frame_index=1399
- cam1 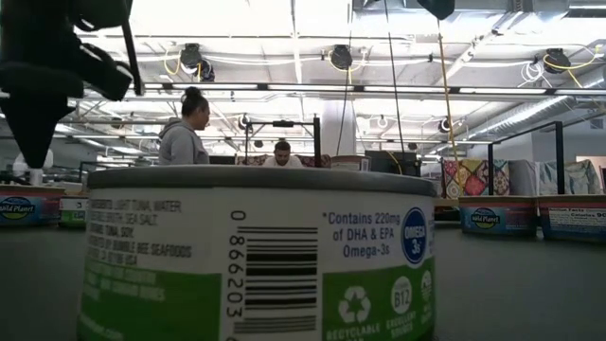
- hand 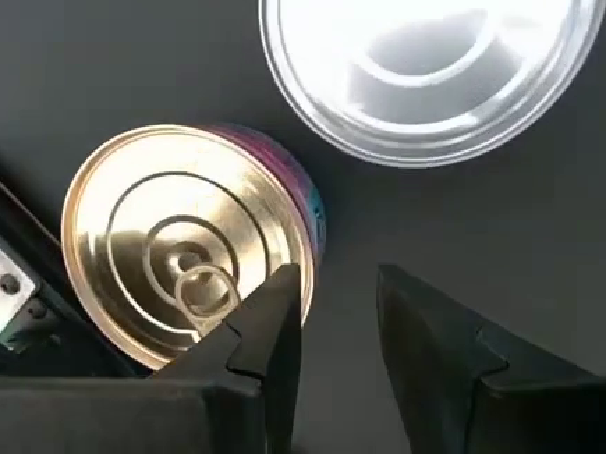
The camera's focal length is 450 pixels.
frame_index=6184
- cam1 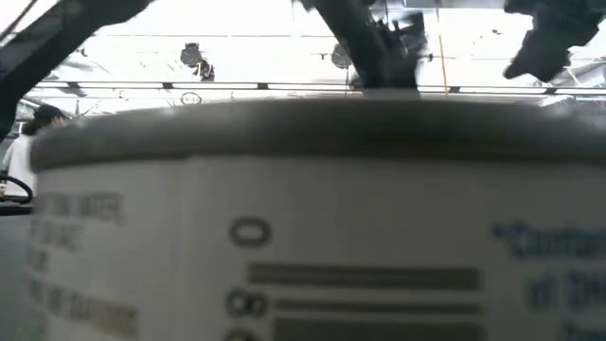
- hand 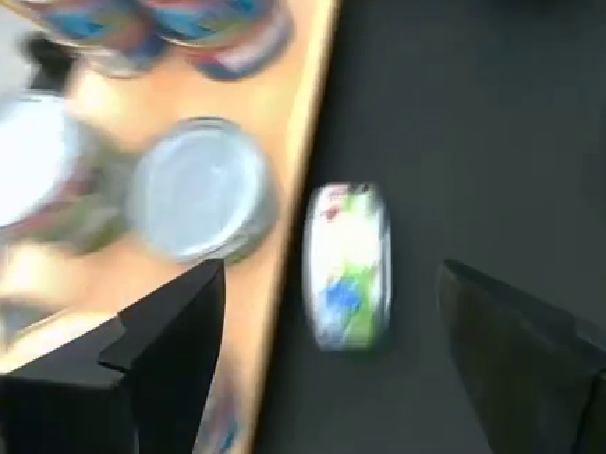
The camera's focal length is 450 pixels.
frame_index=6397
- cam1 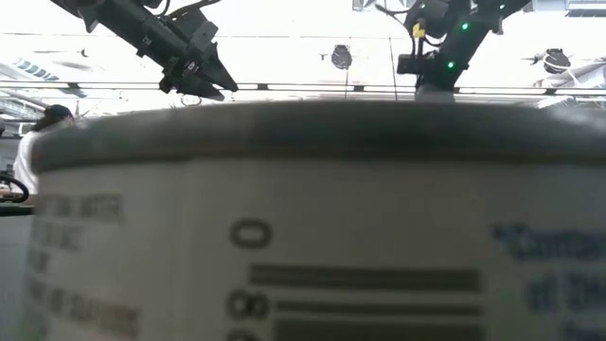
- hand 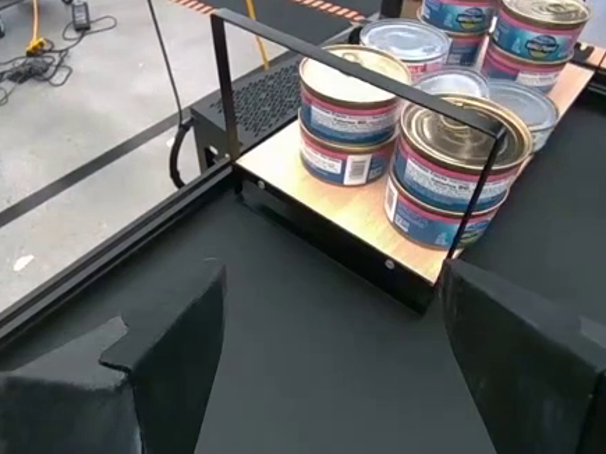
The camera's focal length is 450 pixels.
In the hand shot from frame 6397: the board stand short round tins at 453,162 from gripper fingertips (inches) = 7.6
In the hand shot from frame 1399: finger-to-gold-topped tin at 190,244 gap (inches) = 1.7
